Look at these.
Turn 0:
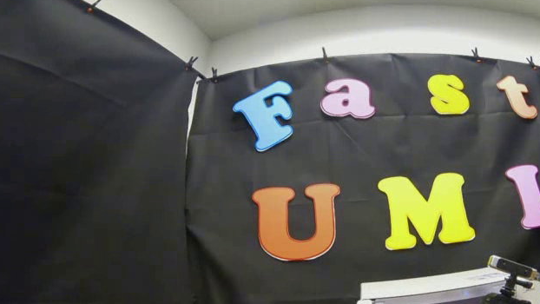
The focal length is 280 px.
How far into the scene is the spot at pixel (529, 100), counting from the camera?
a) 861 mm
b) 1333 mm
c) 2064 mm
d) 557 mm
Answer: a
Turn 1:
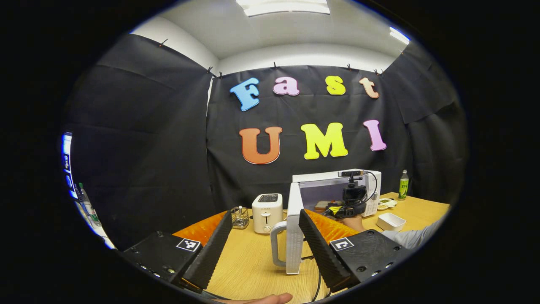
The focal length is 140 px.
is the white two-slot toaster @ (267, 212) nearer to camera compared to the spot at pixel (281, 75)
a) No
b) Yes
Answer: b
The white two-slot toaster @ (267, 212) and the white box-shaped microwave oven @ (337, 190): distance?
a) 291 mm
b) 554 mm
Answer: a
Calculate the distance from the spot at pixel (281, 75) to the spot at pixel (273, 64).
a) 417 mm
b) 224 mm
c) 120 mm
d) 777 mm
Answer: b
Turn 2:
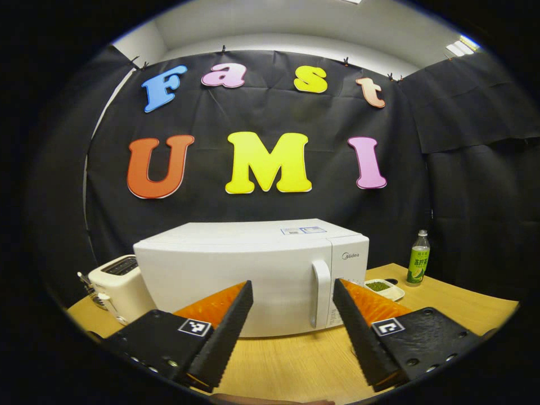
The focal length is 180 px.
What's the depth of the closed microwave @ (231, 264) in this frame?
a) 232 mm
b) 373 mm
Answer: a
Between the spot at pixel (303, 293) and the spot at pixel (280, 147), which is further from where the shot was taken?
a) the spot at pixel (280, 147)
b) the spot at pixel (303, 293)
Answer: a
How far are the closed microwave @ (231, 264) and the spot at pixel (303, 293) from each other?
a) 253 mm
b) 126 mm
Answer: b
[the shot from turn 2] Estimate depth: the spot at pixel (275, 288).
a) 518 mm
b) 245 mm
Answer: b
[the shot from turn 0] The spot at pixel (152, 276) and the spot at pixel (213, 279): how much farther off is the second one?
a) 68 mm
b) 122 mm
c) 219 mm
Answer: b
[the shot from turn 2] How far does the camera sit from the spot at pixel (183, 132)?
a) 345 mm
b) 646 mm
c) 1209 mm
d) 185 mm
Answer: b
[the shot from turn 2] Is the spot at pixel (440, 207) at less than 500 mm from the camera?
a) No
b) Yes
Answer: a
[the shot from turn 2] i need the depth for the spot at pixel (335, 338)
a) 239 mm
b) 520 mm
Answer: a
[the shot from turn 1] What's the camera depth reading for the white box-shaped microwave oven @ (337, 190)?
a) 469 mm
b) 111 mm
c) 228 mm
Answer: a
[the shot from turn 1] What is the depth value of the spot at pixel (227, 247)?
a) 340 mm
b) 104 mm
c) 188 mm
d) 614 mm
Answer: a
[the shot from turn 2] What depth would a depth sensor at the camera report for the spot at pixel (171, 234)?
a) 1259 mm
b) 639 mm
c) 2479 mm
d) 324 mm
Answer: d
